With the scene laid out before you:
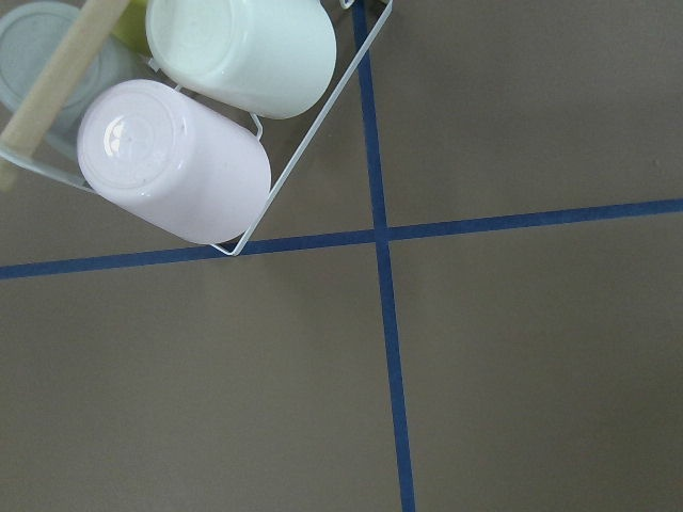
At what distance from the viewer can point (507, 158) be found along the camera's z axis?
0.37 metres

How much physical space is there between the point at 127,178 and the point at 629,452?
37.6 centimetres

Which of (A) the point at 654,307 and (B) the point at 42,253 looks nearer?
(A) the point at 654,307

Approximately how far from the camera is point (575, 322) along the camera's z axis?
0.36 meters

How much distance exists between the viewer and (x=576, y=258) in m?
0.36

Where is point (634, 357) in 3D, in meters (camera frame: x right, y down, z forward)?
(0.212, 0.072, 0.360)

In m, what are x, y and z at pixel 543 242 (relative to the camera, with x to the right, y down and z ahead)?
(0.149, -0.012, 0.366)

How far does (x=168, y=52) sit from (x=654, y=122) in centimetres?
34.0

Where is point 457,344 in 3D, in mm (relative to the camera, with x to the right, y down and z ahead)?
(85, 63, 366)

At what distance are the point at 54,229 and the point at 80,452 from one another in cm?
17.2

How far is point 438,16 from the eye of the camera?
376 mm

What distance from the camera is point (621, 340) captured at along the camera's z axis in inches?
14.20

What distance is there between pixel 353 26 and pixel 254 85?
0.17m

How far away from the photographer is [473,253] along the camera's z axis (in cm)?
36.8

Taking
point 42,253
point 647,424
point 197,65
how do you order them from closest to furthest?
point 197,65, point 647,424, point 42,253

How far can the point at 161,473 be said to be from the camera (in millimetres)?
373

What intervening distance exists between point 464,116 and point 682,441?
284 millimetres

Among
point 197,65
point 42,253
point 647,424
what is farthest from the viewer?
point 42,253

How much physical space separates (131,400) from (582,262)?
0.35m

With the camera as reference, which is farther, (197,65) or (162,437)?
(162,437)

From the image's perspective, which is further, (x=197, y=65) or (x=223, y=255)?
(x=223, y=255)

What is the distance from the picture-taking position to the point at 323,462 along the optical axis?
36.8 cm

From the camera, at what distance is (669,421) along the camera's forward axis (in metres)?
0.36
